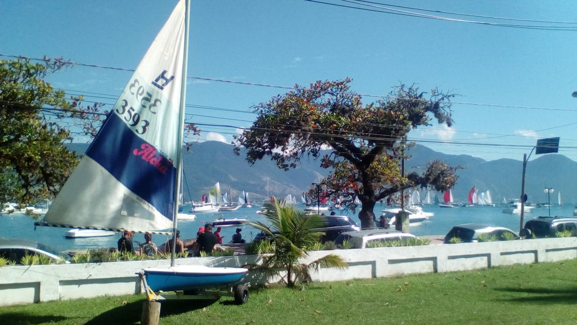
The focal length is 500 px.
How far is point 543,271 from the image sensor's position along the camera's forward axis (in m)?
14.9

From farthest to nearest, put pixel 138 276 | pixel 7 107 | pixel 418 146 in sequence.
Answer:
pixel 418 146, pixel 7 107, pixel 138 276

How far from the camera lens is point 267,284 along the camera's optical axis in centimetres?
1191

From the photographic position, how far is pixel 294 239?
1173 centimetres

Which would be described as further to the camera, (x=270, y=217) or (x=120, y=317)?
(x=270, y=217)

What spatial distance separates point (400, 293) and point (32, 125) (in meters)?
10.7

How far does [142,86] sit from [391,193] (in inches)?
681

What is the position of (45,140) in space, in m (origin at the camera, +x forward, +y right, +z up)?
(14.24, -6.97, 0.63)

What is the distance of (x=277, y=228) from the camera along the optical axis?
38.6ft

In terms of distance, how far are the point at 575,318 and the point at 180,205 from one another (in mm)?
14929

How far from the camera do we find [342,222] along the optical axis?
21.8m

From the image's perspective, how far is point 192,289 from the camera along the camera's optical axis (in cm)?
909

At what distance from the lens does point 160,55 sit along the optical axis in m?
8.97

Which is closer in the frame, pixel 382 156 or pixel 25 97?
pixel 25 97

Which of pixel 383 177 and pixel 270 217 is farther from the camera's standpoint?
pixel 383 177

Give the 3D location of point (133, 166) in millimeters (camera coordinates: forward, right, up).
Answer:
(8719, -2729, -75)

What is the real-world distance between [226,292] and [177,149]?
3.05 metres

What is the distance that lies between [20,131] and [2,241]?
2906 millimetres

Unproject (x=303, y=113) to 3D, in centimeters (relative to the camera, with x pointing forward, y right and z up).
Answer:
(2080, 61, 205)

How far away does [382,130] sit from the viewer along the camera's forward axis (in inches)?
874

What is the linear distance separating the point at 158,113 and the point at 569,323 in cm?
799

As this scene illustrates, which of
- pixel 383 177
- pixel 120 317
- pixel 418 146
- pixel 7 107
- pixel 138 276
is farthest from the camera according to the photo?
pixel 418 146

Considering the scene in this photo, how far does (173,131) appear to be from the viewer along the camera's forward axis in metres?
9.10
